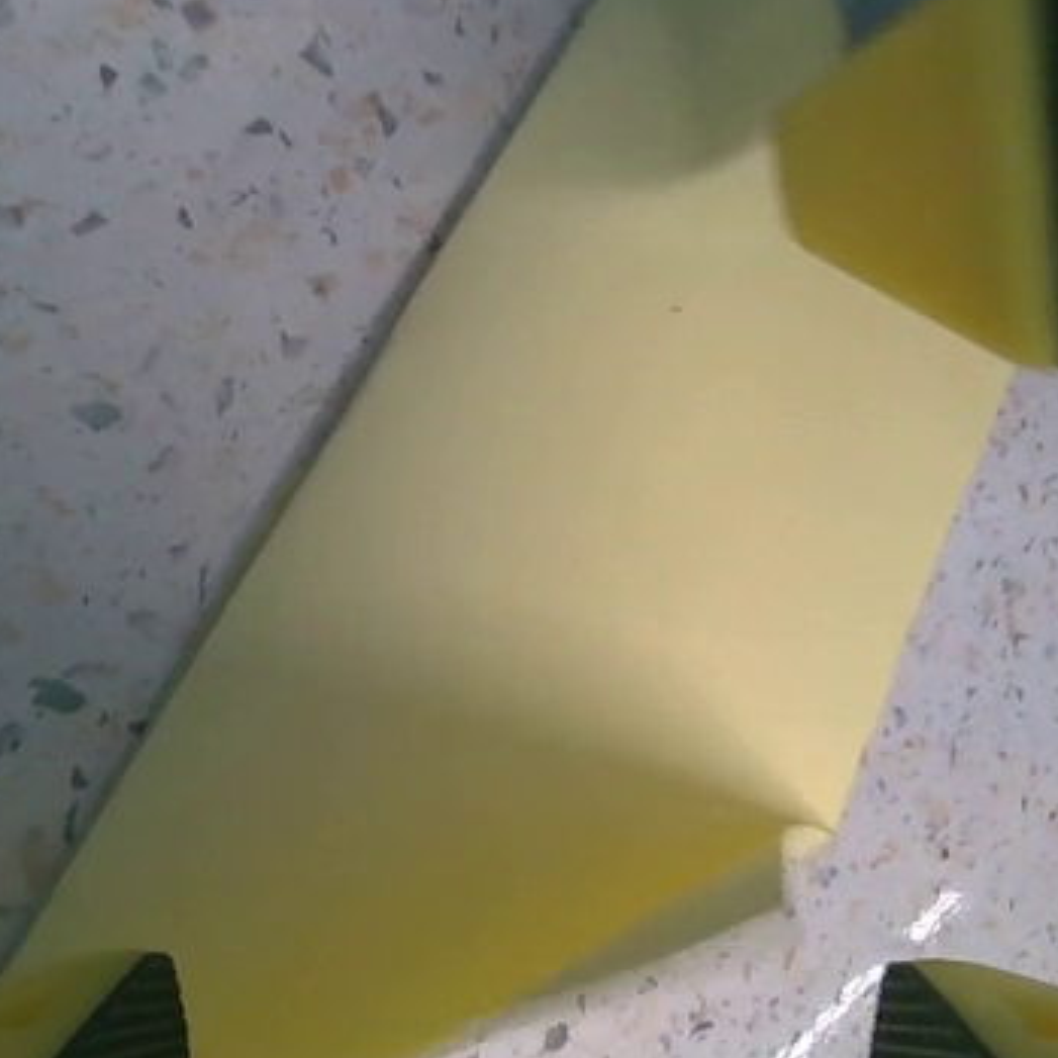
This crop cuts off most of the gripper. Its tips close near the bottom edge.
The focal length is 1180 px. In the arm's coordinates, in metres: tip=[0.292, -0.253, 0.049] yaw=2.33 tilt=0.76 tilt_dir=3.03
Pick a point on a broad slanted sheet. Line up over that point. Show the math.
Broad slanted sheet: pixel (556, 644)
Going straight down, the gripper lands at: (313, 898)
Error right in the picture ≈ 0.029 m
Error up in the picture ≈ 0.026 m
Picture right, in the arm's axes = (cos(yaw), sin(yaw)) = (cos(2.33), sin(2.33)) = (-0.688, 0.725)
Picture up, in the arm's axes = (-sin(yaw), cos(yaw)) = (-0.725, -0.688)
Move = error right · picture right + error up · picture up = 0.029 · (-0.688, 0.725) + 0.026 · (-0.725, -0.688) = (-0.039, 0.003) m
New position = tip + move = (0.292, -0.253) + (-0.039, 0.003) = (0.253, -0.250) m
Length of the move = √((-0.039)² + 0.003²) = 0.039 m
Lined up already (within 0.02 m)? 0.039 ≥ 0.02, so no
